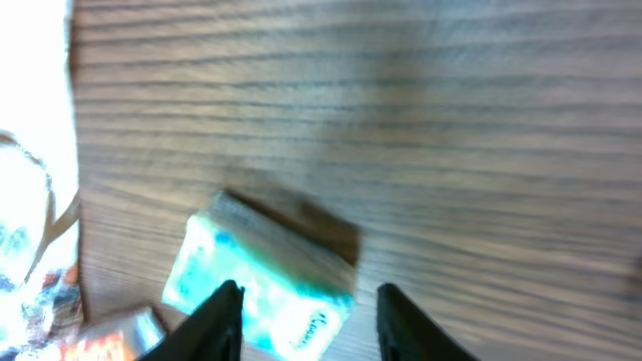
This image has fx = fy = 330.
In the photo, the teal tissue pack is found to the left of the gripper.
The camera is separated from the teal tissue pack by 0.129 metres.
